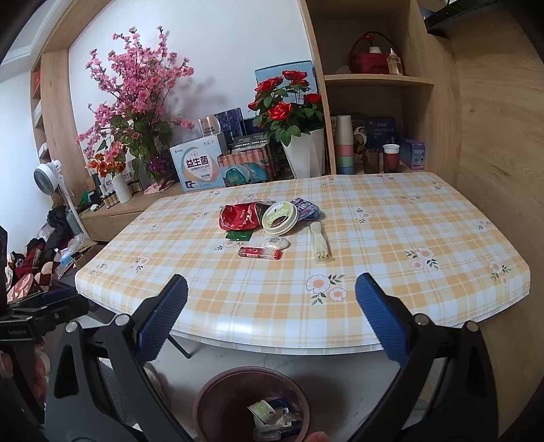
Estimate depth: pixel x=258, y=340. Give it in centimeters.
26.0 centimetres.

How distant is pixel x=256, y=170 from pixel x=333, y=232 in centimeters?
44.9 centimetres.

At what distance from the camera does pixel x=100, y=273 appear in centimeters?
43.5 centimetres.

Between pixel x=256, y=170 and pixel x=333, y=232, which is at greater depth?
Pixel x=256, y=170.

Please tell me the depth of pixel x=165, y=174 as seen from the camera. Give it in centimeters.
115.1 centimetres.

Tell me the distance between the camera and pixel x=380, y=132. Give it in centimeters.
83.1 centimetres.

